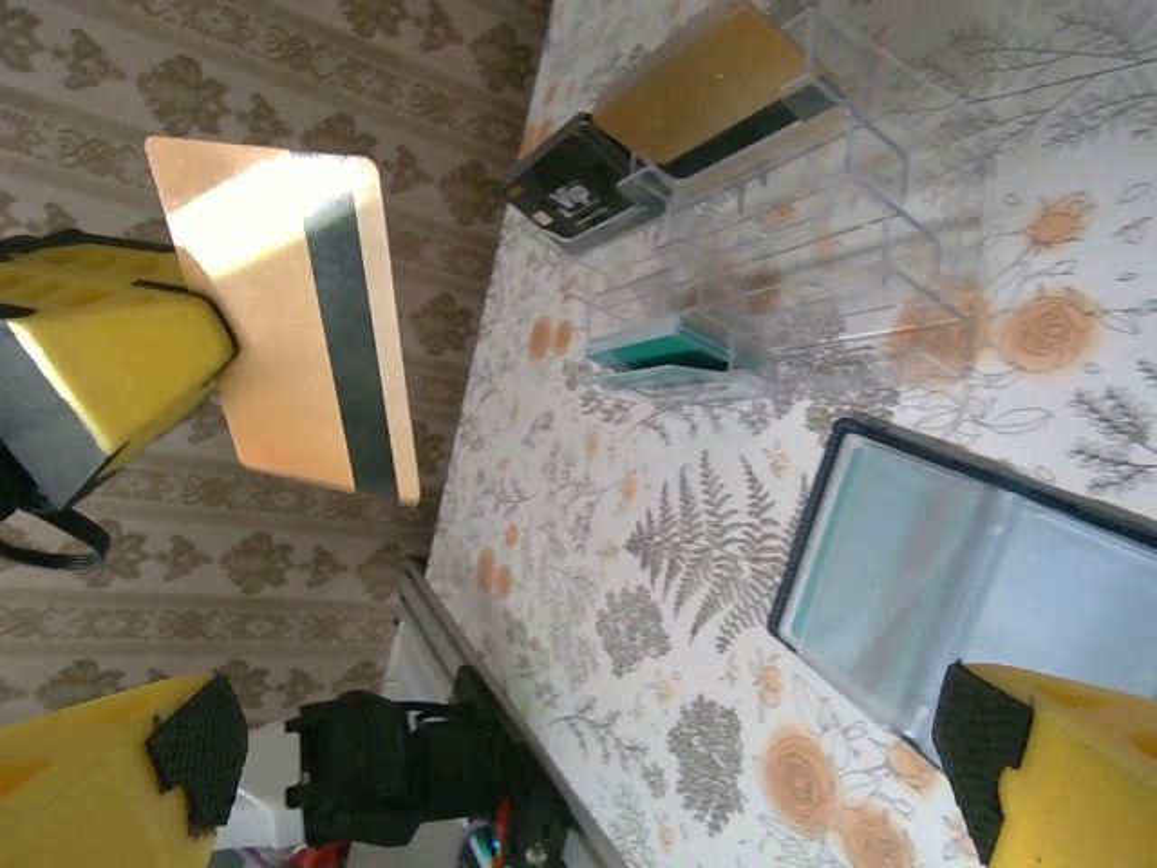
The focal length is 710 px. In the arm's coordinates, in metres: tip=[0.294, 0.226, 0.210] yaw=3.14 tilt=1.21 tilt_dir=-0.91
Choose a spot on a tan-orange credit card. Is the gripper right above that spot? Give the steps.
Tan-orange credit card: at (279, 230)
Going straight down, the gripper lands: right of the picture
Gap right in the picture ≈ -0.048 m
Gap up in the picture ≈ 0.093 m
Picture right, in the arm's axes = (cos(yaw), sin(yaw)) = (cos(3.14), sin(3.14)) = (-1.000, 0.002)
Picture up, in the arm's axes = (-sin(yaw), cos(yaw)) = (-0.002, -1.000)
Move = gap right × picture right + gap up × picture up = -0.048 × (-1.000, 0.002) + 0.093 × (-0.002, -1.000) = (0.048, -0.093) m
Goal = tip + move = (0.294, 0.226) + (0.048, -0.093) = (0.342, 0.133) m
Length of the move = √(0.048² + (-0.093)²) = 0.105 m
Lined up (within 0.02 m)? 0.105 ≥ 0.02, so no
